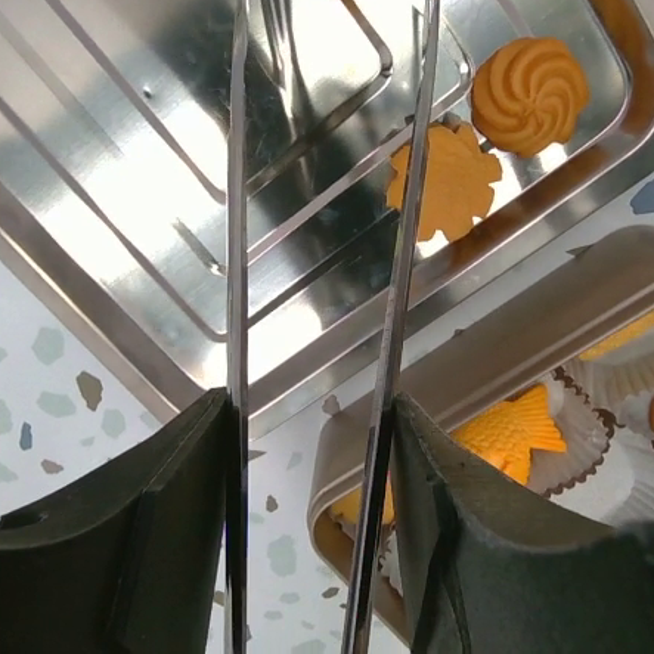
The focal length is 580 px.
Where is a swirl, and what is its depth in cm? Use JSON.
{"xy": [530, 89], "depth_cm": 20.1}
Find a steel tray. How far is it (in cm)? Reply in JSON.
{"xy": [45, 81], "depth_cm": 22.2}
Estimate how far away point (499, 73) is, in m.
0.204
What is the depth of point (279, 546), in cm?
29.8
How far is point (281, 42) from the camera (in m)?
0.213
